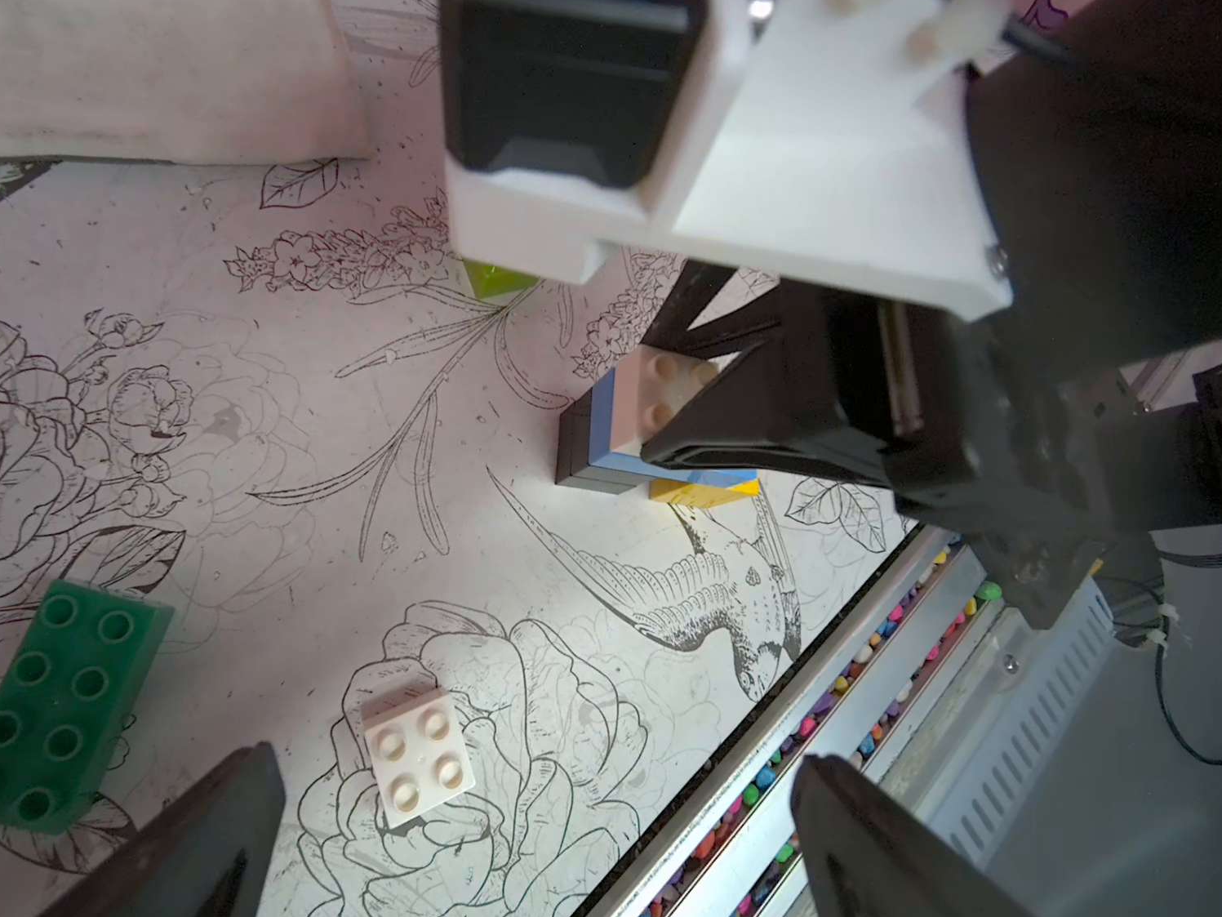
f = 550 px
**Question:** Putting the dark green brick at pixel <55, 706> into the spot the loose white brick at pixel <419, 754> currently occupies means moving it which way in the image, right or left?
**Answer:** right

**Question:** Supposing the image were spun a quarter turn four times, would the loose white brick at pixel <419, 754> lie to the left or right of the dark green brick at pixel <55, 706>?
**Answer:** right

